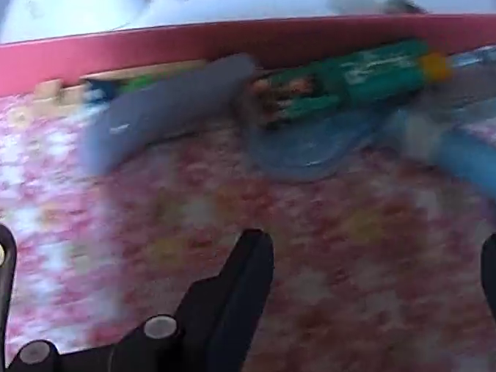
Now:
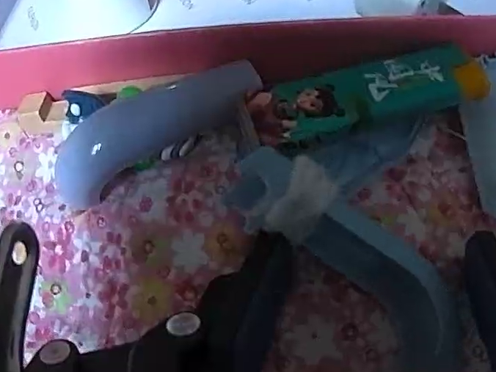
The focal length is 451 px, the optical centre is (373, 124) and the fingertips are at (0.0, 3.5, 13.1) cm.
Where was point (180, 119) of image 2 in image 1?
[192, 100]
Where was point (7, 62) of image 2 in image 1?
[22, 52]
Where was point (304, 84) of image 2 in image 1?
[296, 71]
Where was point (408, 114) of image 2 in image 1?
[382, 95]
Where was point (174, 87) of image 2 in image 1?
[182, 77]
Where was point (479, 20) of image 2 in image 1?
[437, 18]
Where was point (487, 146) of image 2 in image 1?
[447, 124]
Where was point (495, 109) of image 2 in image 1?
[455, 92]
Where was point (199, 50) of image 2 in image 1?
[197, 43]
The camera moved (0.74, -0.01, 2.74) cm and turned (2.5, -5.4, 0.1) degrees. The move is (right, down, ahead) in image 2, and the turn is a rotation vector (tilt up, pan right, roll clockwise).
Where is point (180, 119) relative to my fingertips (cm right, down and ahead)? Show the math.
Match in image 1: (192, 100)
Lens distortion: noticeable, but triangulation still works here
Without the rotation = (192, 100) rotated by (-2.5, 5.4, -0.1) degrees = (240, 120)
Shift in x = 240 - 180 = 60 px
Pixels from centre = 240 - 373 = -133 px
Depth = (focal length × move right - pixels from centre × move ahead) / shift = (451 × 0.74 - (-133) × 2.74) / 60 = (333.74 - (-364.42)) / 60 = 698.16 / 60 = 11.6 cm
Right of the camera ≈ -5.3 cm
Down from the camera ≈ -0.2 cm
Offset = (right, down, depth) - fingertips = (-5.3, -0.2, 11.6) - (0.0, 3.5, 13.1) = (-5.3, -3.7, -1.5) cm
Is that point where the fingertips would close? no
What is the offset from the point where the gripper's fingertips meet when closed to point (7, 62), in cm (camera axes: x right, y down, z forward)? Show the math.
Match in image 1: (22, 52)
Lens distortion: too large to triangulate
Depth ≈ 11.8 cm
Right of the camera ≈ -12.8 cm
Down from the camera ≈ -2.2 cm
Offset = (right, down, depth) - fingertips = (-12.8, -2.2, 11.8) - (0.0, 3.5, 13.1) = (-12.8, -5.7, -1.3) cm
Is that point where the fingertips would close? no
